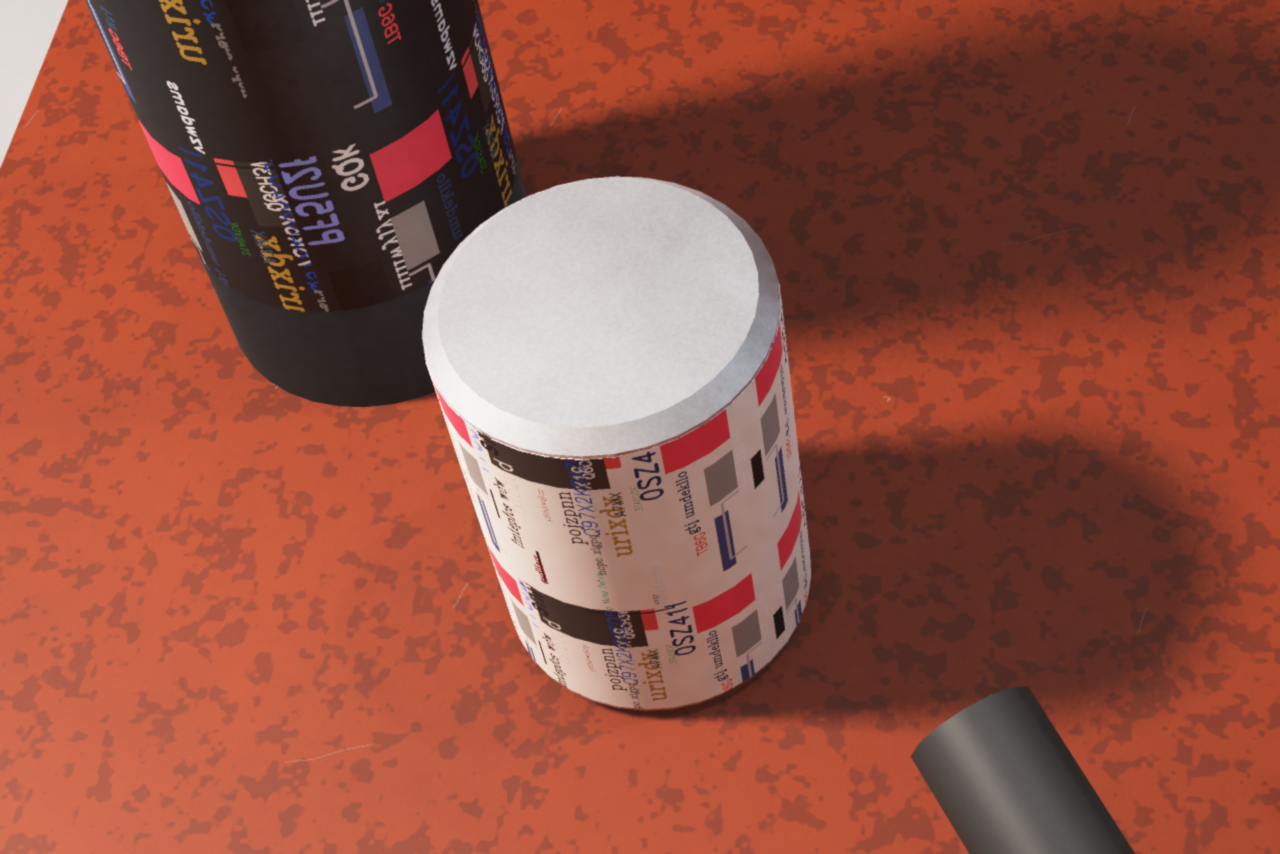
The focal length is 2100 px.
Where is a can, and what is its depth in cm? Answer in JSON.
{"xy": [627, 436], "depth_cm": 40.8}
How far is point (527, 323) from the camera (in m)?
0.425
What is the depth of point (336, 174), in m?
0.490
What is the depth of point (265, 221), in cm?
50.2
